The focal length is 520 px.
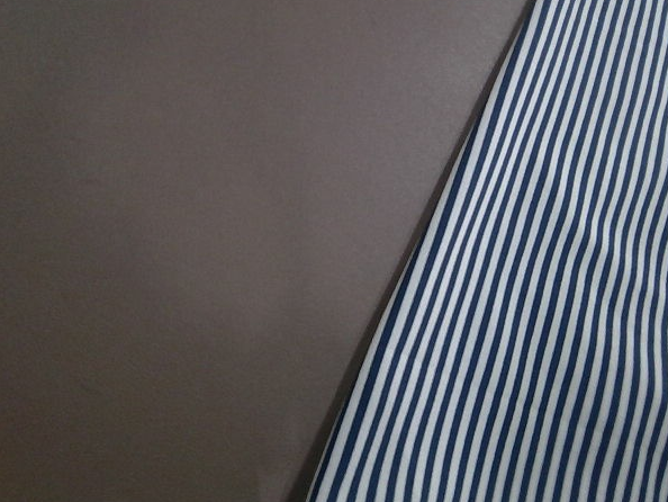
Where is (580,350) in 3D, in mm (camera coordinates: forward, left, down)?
(217, -103, 42)

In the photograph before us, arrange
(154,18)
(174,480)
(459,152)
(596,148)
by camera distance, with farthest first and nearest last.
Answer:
(596,148) → (459,152) → (154,18) → (174,480)

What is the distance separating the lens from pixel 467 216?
0.218m

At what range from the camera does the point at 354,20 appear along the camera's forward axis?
0.216 meters

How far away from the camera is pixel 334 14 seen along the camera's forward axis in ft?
0.703

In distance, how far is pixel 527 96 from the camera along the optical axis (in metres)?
0.235

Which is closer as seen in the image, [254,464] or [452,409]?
[254,464]

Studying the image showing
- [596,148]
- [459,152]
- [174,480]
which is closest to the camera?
[174,480]

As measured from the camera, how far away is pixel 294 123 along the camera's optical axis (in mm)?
202

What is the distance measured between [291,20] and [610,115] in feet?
0.506

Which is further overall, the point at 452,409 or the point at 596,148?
the point at 596,148

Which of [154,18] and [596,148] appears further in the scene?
[596,148]

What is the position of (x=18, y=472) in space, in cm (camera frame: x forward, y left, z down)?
(16.2, 9.8, 6.9)

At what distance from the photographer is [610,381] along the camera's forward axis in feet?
0.713

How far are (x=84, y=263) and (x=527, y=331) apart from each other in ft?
0.559

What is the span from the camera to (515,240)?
220mm

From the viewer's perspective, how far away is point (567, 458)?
21.0cm

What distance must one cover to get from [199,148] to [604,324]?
0.595ft

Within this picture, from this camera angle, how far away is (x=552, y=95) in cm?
23.9

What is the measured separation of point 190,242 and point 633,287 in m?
0.190

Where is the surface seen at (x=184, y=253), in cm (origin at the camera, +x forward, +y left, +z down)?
(18.3, 5.2, 0.1)

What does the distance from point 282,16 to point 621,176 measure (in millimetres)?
168

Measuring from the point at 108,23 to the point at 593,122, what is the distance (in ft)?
0.690
